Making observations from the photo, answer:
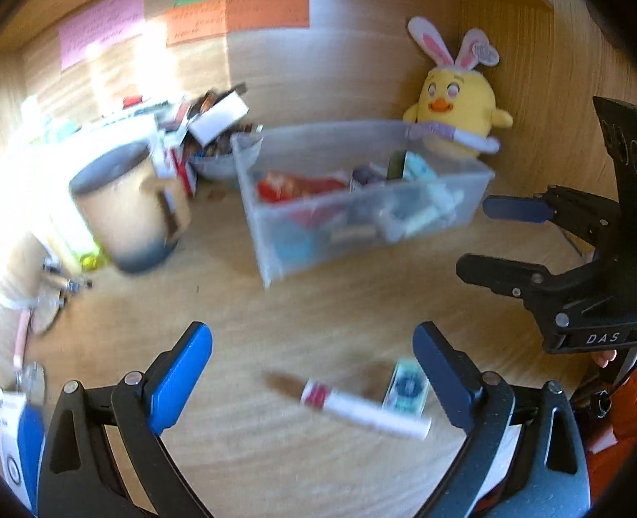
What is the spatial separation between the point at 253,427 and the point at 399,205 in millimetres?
202

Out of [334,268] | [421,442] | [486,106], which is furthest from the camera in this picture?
[486,106]

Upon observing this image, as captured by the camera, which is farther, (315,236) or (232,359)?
(315,236)

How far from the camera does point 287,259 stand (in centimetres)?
20.7

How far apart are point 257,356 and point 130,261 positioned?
15.4 centimetres

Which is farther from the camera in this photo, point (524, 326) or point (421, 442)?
point (524, 326)

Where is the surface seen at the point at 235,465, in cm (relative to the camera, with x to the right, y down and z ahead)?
(-5.1, 13.1, 11.6)

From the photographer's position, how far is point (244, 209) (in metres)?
0.290

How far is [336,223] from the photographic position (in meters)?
0.196

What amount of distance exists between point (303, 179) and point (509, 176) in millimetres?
402

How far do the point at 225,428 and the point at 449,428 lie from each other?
151 millimetres

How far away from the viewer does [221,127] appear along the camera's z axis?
0.902ft

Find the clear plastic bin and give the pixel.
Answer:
(396, 130)

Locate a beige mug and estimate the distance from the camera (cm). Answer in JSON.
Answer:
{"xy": [125, 208], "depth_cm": 16.6}

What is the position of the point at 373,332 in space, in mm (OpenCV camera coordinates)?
(42, 56, 187)

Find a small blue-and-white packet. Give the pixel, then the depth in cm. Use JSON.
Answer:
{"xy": [407, 386], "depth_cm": 14.4}

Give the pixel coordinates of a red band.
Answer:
(317,395)

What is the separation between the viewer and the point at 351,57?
32.2 cm

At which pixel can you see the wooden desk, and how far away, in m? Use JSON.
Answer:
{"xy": [337, 299], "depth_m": 0.207}

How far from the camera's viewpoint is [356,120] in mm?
412

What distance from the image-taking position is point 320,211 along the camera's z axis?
0.179 meters

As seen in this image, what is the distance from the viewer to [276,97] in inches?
13.30
